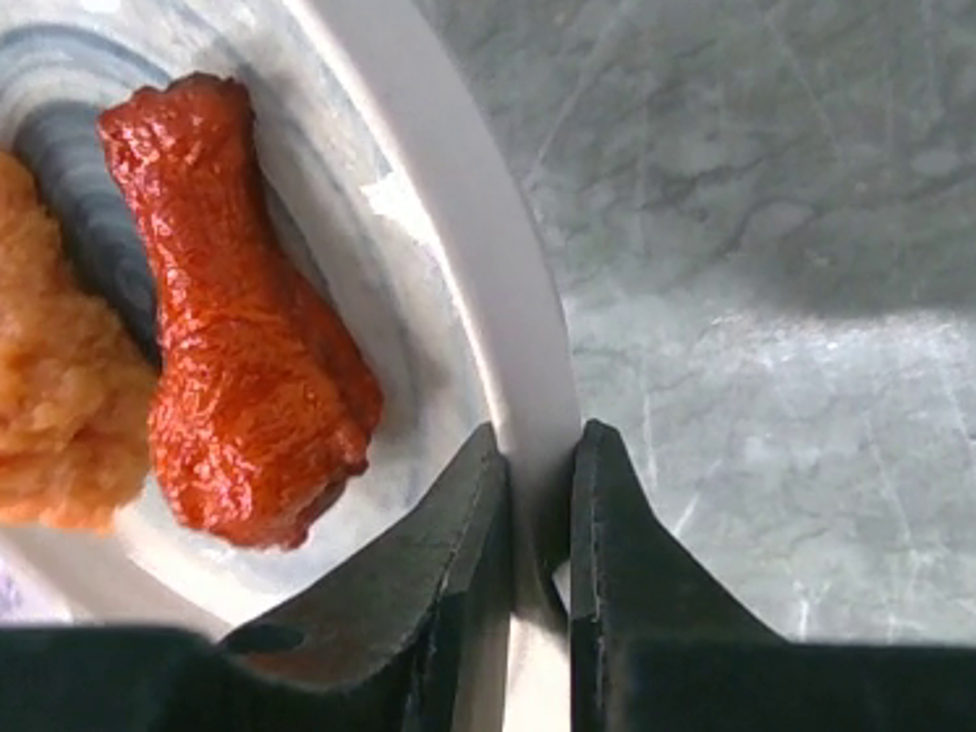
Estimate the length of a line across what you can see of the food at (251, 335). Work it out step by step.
Actual size ≈ 6.7 cm
Edges: (210, 76), (286, 548)
Apparent size = sqrt((286 - 210)^2 + (548 - 76)^2) = 478 px
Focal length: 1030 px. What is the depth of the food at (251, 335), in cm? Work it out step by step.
Distance from the camera = focal length * actual size / apparent size = 1030 * 6.7 / 478 = 14.4 cm
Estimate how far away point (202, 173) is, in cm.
13.7
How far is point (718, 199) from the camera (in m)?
0.248
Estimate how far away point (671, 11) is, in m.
0.239
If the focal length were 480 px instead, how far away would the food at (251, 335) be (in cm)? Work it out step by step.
Distance from the camera = focal length * actual size / apparent size = 480 * 6.7 / 478 = 6.7 cm
